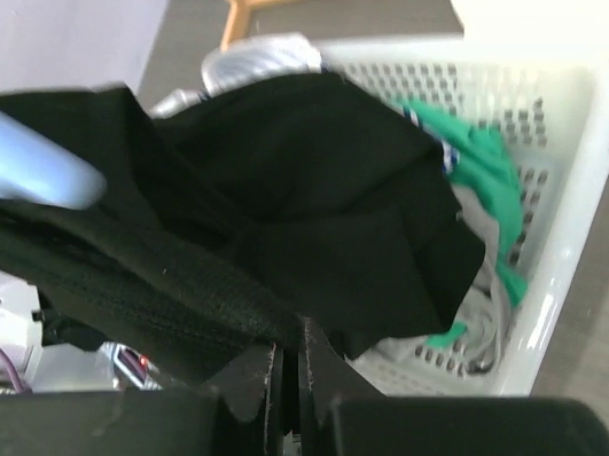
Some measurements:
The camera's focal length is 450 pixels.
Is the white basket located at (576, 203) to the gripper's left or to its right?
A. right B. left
A. right
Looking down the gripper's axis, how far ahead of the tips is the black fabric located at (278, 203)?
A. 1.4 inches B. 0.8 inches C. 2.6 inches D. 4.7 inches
D. 4.7 inches
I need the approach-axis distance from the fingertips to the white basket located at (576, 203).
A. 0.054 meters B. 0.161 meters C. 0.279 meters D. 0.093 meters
D. 0.093 meters
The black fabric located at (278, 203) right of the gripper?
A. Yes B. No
B. No
